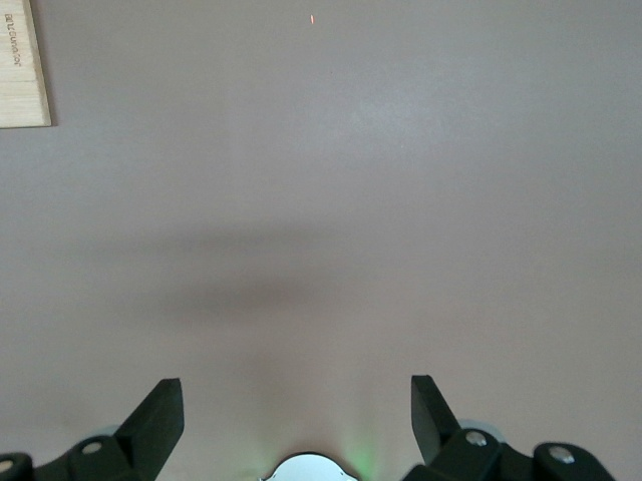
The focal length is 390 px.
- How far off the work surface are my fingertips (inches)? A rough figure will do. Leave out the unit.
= 19
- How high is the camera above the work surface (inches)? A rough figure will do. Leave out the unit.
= 25
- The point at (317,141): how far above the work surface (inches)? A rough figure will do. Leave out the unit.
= 0
